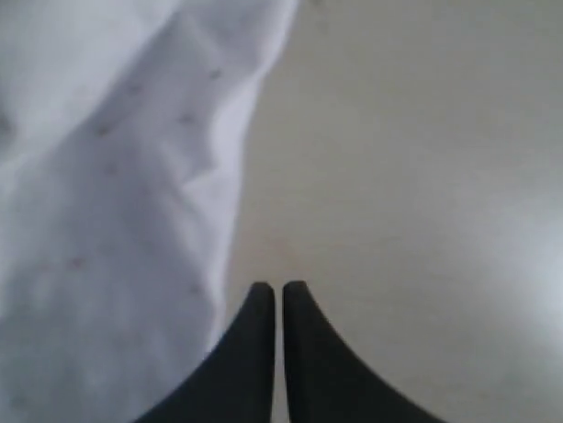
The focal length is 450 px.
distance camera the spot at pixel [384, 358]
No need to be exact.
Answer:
23 centimetres.
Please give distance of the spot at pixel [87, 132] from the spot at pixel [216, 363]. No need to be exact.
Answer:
10 centimetres.
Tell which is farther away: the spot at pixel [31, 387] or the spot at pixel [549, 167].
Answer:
The spot at pixel [549, 167].
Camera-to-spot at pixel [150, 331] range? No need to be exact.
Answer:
18 centimetres.
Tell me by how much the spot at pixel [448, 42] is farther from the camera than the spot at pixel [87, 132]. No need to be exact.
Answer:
4 centimetres.
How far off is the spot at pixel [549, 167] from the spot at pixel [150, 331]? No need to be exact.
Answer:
20 centimetres.
